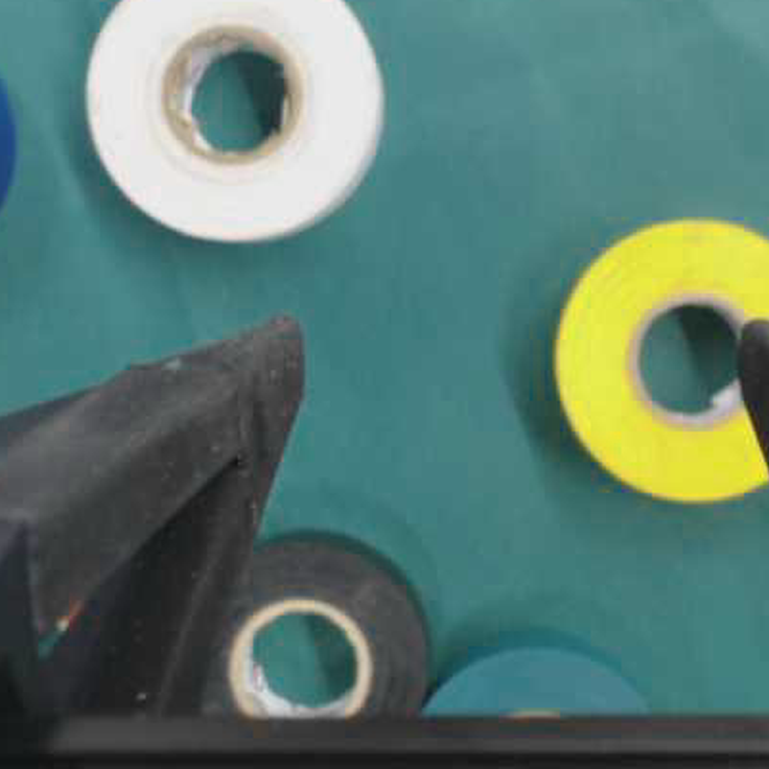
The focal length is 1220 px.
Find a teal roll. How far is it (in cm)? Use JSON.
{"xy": [534, 685], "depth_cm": 32.1}
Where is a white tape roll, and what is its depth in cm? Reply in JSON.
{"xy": [236, 96], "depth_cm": 34.1}
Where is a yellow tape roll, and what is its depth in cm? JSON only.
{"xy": [683, 363], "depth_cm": 34.3}
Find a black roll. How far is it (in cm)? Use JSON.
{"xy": [309, 651], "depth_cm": 33.8}
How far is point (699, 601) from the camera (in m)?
0.343
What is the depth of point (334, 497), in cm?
34.2
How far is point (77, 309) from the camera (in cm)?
34.1
